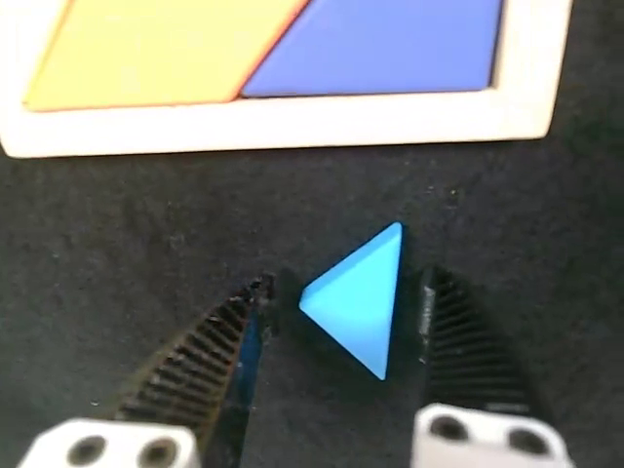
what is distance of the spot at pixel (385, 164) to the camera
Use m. 0.101 metres
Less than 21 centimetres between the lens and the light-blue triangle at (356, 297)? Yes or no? Yes
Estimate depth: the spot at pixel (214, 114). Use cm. 9.4 centimetres
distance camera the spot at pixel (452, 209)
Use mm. 104 millimetres
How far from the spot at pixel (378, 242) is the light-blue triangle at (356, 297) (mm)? 16 millimetres
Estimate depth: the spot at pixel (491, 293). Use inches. 4.5 inches
